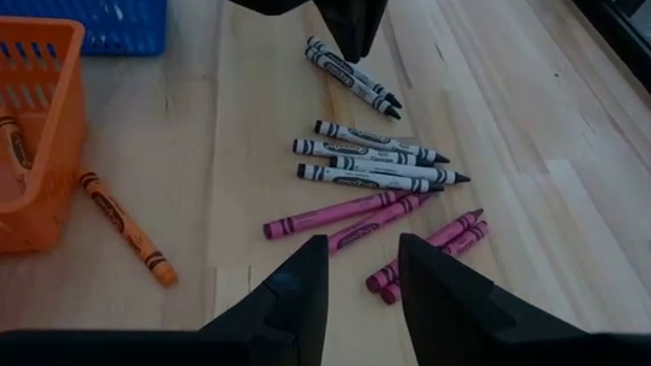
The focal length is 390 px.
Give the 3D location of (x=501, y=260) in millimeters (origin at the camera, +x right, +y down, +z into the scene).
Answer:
(103, 45, 229)

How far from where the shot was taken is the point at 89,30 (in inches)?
9.60

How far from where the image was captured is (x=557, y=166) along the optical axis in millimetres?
284

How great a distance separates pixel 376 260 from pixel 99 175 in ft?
0.521

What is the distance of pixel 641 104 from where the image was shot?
35.2 cm

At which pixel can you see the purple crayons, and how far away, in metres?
[337,212], 0.219 metres

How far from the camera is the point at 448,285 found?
2.90 inches

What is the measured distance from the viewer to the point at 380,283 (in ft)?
0.654

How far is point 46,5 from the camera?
223 mm

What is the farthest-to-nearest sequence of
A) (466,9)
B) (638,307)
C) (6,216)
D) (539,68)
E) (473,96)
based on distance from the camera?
1. (466,9)
2. (539,68)
3. (473,96)
4. (638,307)
5. (6,216)

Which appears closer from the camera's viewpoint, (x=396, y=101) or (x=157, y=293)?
(x=157, y=293)

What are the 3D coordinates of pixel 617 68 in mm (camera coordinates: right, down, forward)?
(286, -112, 380)

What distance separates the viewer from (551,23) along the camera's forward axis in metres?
0.409

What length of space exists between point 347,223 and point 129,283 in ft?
0.378

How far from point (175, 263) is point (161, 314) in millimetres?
26

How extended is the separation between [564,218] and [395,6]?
0.242m

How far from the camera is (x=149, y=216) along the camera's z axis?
0.674 ft

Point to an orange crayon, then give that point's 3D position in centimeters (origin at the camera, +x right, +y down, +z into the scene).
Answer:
[124, 228], at (-9.9, 2.2, 19.2)

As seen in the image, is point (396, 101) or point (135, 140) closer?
point (135, 140)
